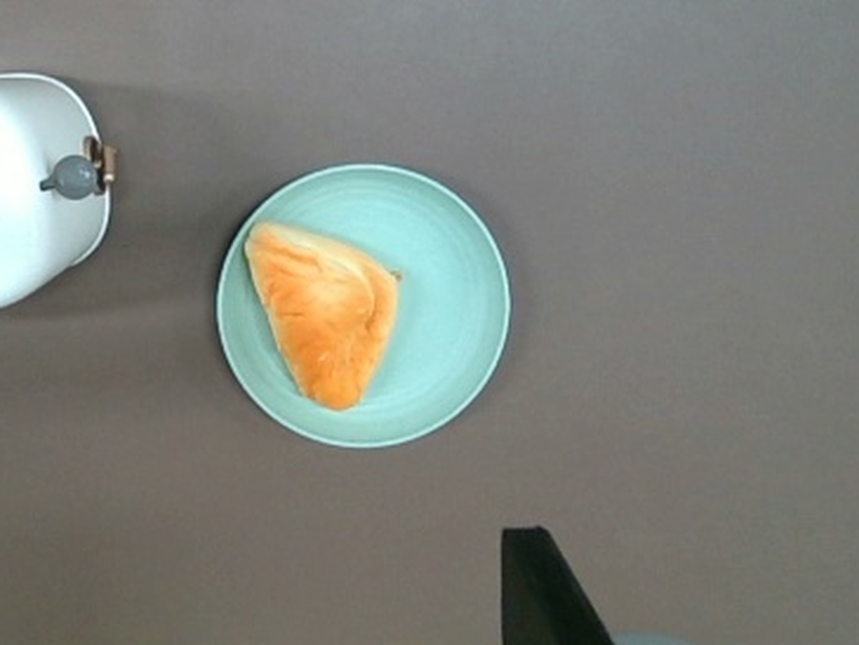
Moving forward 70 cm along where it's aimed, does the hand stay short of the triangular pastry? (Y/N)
N
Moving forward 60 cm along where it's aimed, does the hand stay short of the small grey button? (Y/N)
N
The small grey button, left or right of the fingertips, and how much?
11 cm to the left
